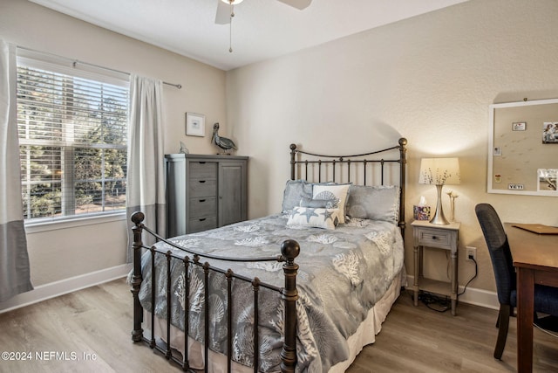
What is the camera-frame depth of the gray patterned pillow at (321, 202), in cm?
274.8
